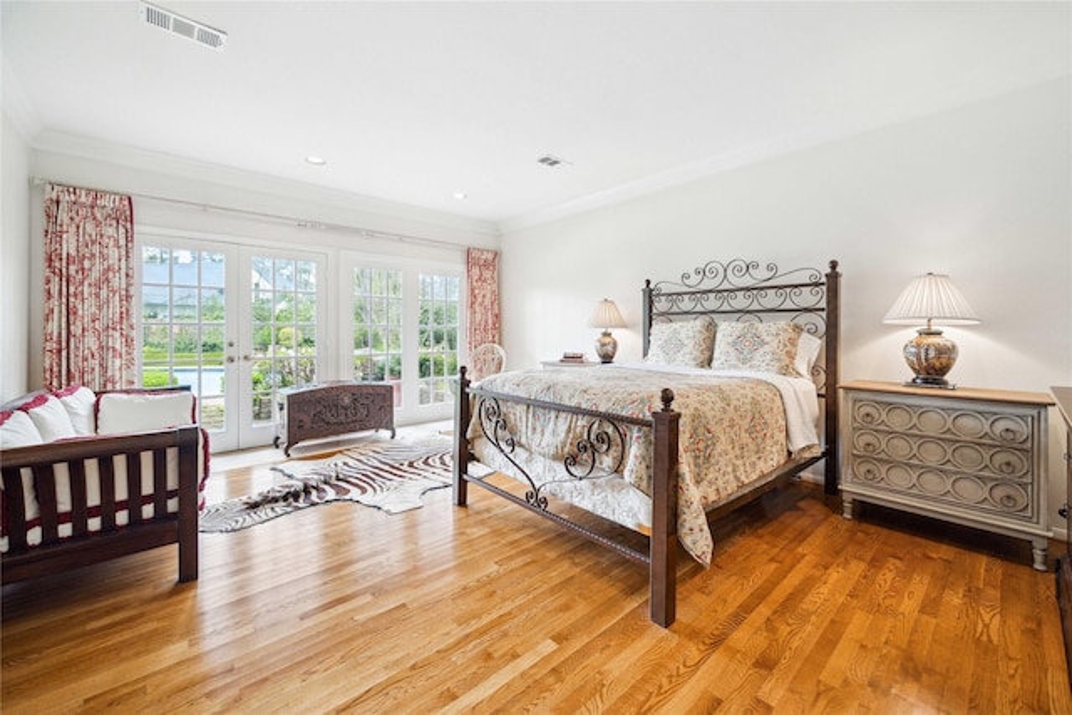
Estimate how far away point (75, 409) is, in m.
2.637
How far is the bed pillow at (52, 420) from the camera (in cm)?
221.7
